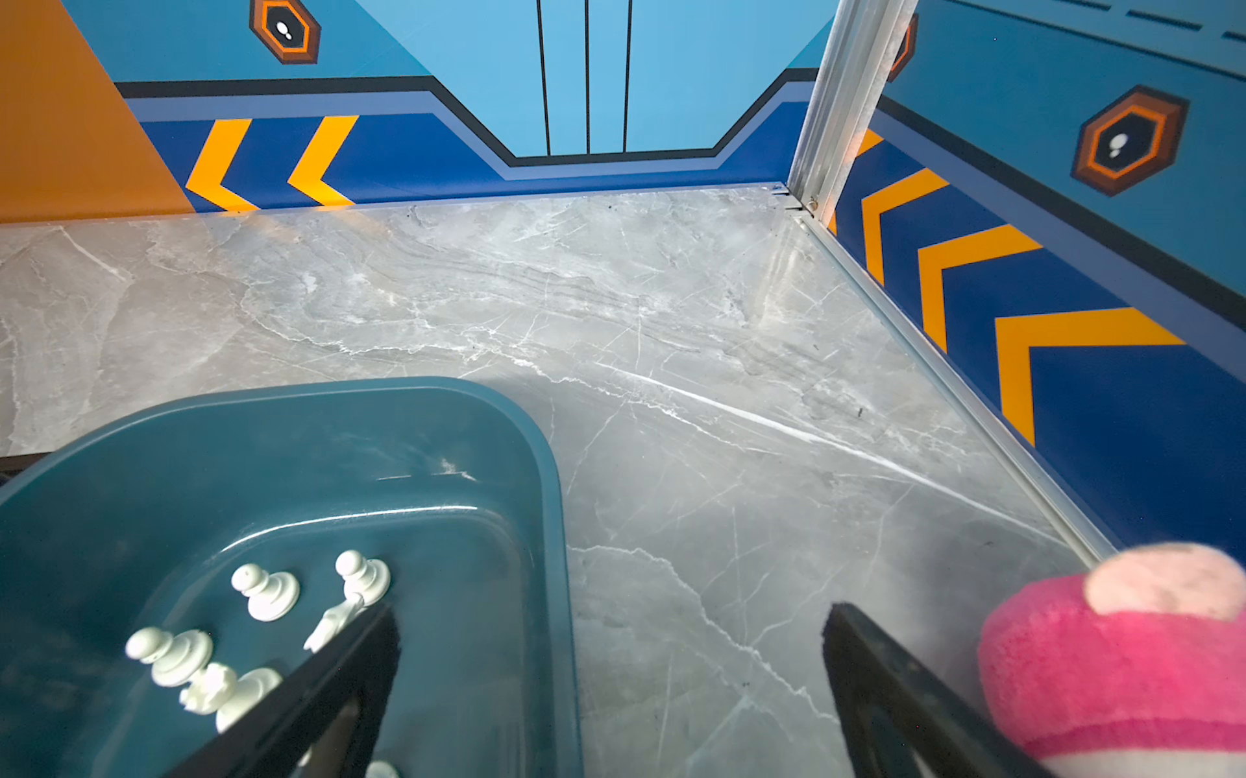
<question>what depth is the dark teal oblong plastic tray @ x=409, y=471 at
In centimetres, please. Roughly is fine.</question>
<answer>18 cm.</answer>
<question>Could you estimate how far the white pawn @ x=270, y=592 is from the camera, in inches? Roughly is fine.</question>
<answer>6 in.</answer>
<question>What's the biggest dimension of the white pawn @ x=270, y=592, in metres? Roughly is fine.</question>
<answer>0.02 m.</answer>
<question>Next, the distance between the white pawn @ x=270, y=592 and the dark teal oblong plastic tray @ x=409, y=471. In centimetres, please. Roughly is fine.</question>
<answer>6 cm.</answer>
